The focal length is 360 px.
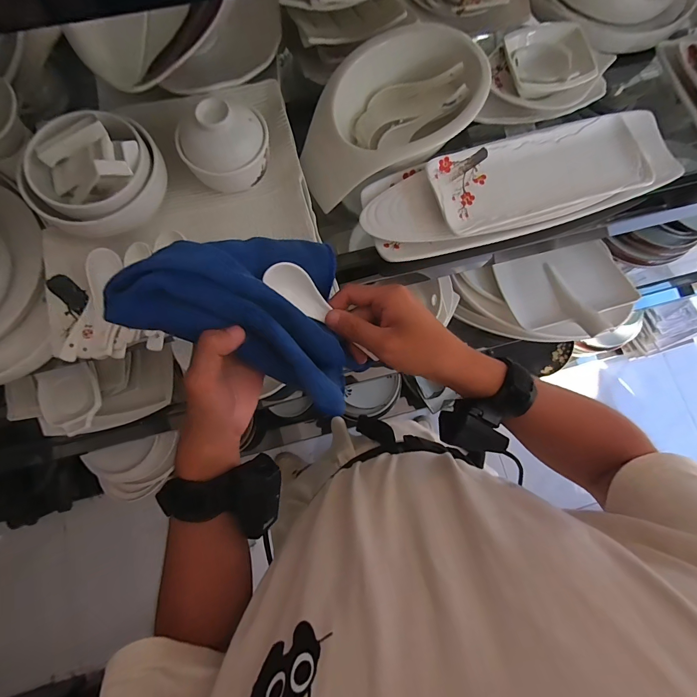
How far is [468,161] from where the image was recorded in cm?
49.1

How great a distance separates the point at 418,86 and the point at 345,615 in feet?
2.00

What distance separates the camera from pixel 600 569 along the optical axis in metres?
0.20

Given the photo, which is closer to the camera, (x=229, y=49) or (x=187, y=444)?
(x=187, y=444)

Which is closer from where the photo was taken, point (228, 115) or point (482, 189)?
point (228, 115)

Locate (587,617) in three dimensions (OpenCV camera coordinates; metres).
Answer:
(0.117, 0.132, 0.177)

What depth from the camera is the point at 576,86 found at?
53.4 centimetres

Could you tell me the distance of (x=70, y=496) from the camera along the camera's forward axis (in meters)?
1.23

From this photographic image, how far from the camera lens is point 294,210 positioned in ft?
1.55

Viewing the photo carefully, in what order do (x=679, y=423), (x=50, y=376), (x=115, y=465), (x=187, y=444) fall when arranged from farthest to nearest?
1. (x=679, y=423)
2. (x=115, y=465)
3. (x=50, y=376)
4. (x=187, y=444)

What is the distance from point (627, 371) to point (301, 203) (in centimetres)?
158.6

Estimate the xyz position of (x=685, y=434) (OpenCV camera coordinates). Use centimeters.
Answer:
(134.9, 34.4, 144.0)

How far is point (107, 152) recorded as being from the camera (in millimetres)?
376

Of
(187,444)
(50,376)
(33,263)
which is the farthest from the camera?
(50,376)

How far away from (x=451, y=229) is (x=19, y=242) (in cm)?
56.1

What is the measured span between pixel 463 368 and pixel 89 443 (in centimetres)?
124.9

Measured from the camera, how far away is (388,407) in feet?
3.61

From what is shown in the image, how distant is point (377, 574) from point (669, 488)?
0.23 m

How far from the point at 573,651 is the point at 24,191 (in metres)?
0.59

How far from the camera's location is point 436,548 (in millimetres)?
249

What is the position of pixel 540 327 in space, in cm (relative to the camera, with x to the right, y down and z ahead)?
(38.5, -4.3, 72.1)

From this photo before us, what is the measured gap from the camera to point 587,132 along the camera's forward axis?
50.9 centimetres

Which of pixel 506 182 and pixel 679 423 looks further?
pixel 679 423
